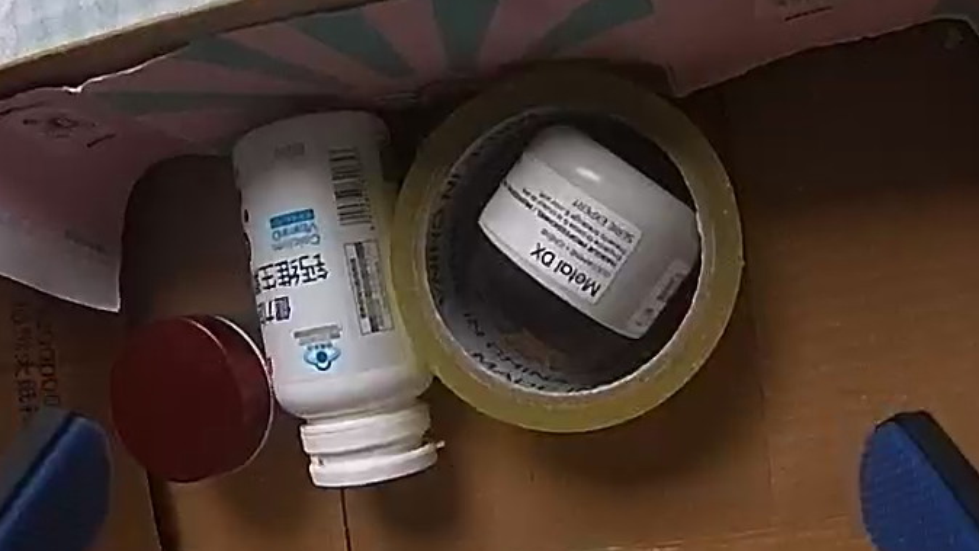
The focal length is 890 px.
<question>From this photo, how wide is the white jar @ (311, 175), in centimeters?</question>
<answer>4.0 centimeters</answer>
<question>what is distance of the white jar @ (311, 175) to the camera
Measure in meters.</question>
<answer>0.248 meters</answer>
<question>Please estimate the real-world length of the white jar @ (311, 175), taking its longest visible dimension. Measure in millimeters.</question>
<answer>106 millimeters</answer>
